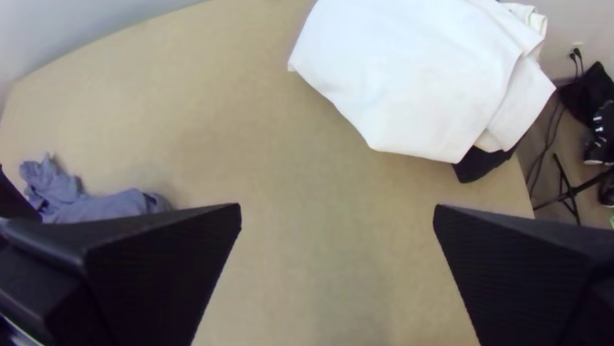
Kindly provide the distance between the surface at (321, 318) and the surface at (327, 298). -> 2.5 cm
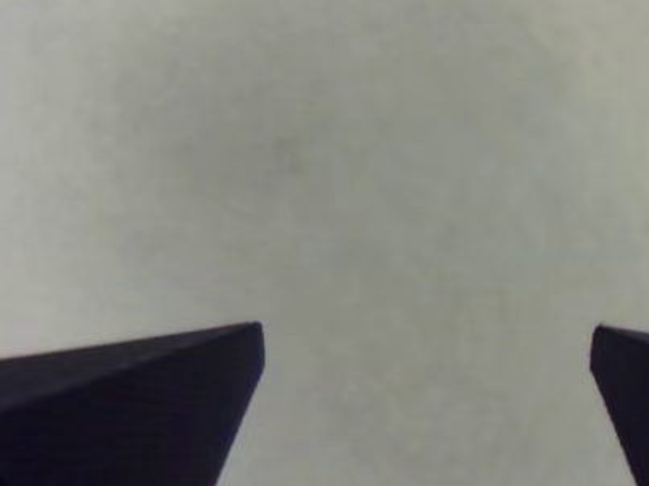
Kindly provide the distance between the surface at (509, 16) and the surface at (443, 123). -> 6.3 cm
